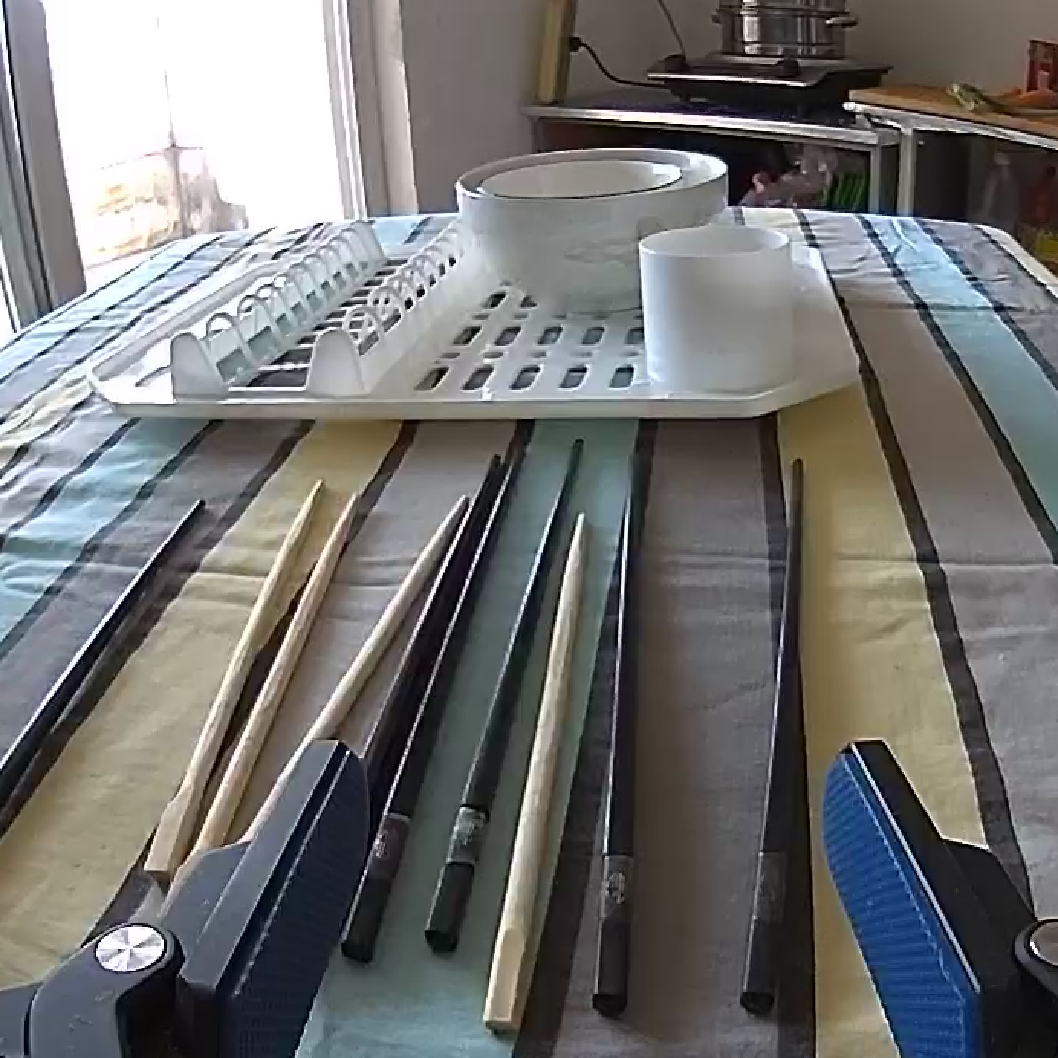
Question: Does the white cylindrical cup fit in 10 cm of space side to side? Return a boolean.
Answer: true

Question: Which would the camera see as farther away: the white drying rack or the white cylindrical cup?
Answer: The white drying rack is the farther one.

